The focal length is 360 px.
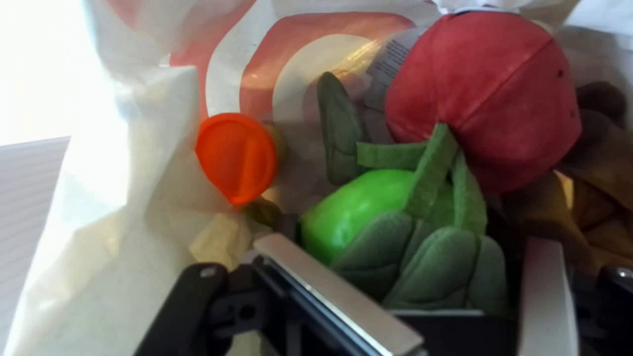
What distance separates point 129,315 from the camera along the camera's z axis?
0.111 metres

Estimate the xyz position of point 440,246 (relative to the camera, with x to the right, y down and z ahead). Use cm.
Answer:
(3.5, 1.9, 10.3)

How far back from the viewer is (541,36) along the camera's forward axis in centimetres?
13.7

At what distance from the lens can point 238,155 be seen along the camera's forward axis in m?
0.203

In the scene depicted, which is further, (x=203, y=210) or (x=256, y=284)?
(x=203, y=210)

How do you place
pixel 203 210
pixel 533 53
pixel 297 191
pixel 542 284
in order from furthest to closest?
pixel 297 191 > pixel 203 210 > pixel 533 53 > pixel 542 284

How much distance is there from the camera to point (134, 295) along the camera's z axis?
113 mm

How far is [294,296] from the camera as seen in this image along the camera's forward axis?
0.094 metres

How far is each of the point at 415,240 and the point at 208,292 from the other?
0.200ft

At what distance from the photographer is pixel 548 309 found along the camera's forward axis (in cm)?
8.8

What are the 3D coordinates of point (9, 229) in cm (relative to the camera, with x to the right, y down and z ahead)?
(-15.9, 2.5, 18.7)

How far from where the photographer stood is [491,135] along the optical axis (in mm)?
141

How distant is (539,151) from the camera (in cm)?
14.3

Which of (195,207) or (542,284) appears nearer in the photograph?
(542,284)

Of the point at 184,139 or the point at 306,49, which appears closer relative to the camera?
the point at 184,139

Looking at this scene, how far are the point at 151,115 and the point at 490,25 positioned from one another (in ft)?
0.428

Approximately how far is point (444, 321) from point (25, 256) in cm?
20.2

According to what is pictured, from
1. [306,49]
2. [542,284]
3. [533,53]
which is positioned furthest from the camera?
[306,49]

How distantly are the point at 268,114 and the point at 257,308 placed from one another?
0.529 ft

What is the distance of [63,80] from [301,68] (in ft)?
0.621

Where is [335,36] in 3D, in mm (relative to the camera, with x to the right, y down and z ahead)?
(10, -88, 222)

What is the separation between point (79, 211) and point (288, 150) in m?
0.152

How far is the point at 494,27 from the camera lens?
141 millimetres
